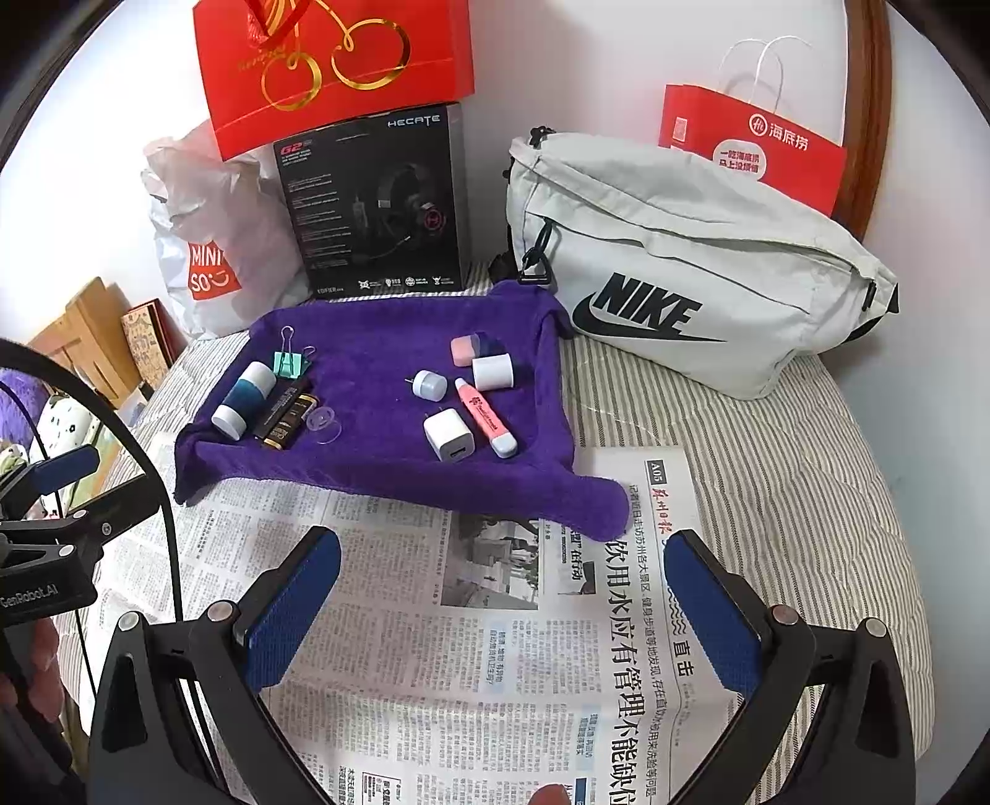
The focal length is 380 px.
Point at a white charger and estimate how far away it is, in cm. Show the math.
Pixel: (448, 436)
Opposite edges: (431, 446), (467, 426)
Apparent size = √((467 - 431)² + (446 - 426)²) = 41 px
Physical size ≈ 2.9 cm
Depth = focal length · physical size / apparent size = 380 · 2.9 / 41 = 26.9 cm
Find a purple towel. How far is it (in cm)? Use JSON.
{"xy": [384, 327], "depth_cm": 38.3}
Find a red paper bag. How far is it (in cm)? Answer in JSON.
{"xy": [754, 148], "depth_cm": 26.4}
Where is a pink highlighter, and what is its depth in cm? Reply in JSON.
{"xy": [486, 417], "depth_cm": 29.2}
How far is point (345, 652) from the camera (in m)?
0.19
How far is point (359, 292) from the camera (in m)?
0.45
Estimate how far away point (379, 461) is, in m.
0.24
